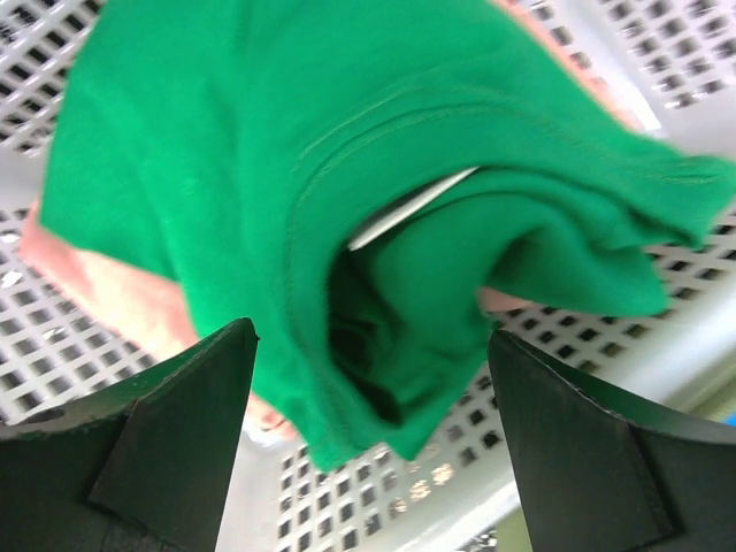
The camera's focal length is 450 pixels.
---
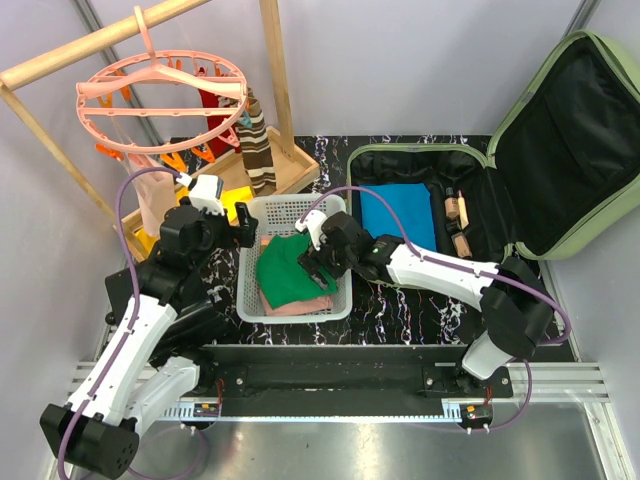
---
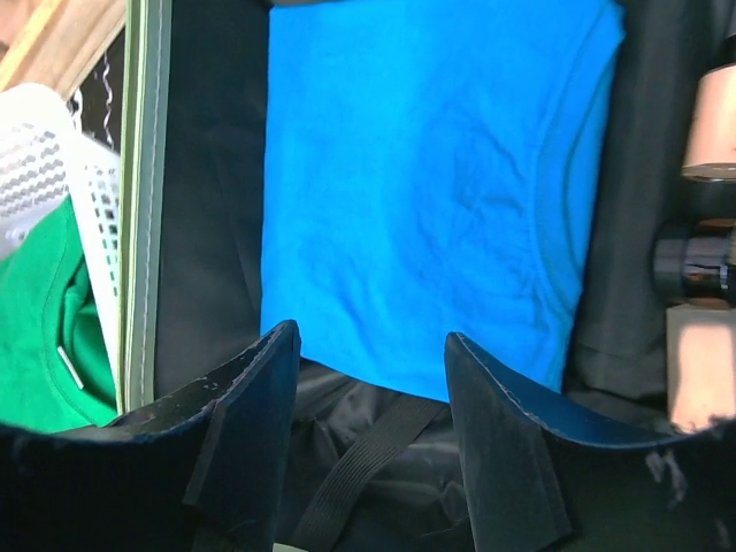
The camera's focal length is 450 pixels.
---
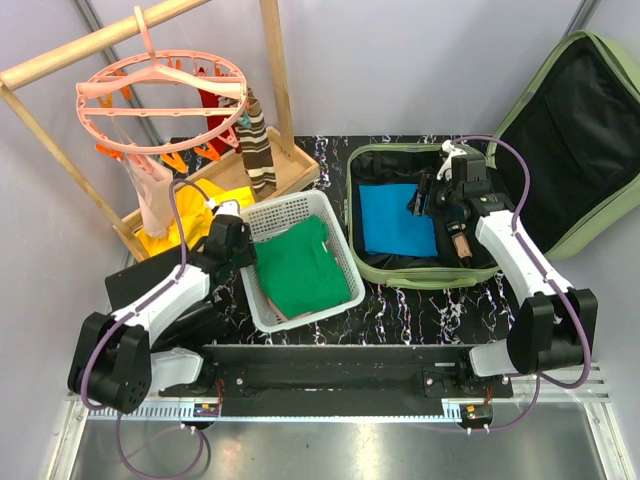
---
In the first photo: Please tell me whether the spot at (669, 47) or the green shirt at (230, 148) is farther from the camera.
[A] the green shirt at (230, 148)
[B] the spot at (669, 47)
B
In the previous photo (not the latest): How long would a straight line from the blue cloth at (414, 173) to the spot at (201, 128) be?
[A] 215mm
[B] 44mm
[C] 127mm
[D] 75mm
C
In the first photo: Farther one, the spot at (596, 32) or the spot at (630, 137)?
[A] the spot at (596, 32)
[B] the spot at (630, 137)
A
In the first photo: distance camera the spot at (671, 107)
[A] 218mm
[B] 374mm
A
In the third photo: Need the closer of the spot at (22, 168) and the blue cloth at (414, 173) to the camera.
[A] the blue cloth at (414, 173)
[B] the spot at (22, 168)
A
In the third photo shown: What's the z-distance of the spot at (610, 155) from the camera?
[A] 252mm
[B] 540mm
A
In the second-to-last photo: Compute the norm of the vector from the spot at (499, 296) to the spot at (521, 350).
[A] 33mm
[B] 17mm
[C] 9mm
A
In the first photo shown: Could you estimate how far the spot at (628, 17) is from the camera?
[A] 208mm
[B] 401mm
A
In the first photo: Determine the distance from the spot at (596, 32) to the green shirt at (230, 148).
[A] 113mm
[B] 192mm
B
